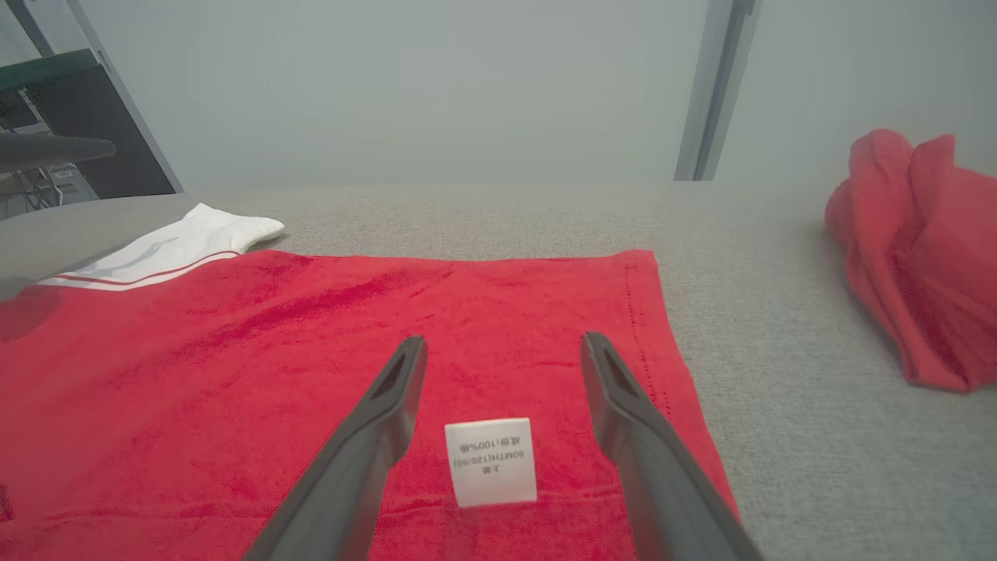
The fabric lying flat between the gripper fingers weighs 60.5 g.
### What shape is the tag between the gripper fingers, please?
It is roughly square.

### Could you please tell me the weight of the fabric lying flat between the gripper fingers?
60.5 g

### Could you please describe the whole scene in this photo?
A red piece of fabric with a white tag lies flat on a grey surface, with two dark gripper fingers reaching in from the bottom edge. A white piece of cloth is partly visible on the left, and another red cloth is bunched up on the right. A pale wall or partition stands behind the surface.

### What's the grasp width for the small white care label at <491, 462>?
0.026m

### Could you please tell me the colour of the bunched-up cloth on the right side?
The bunched-up cloth is red.

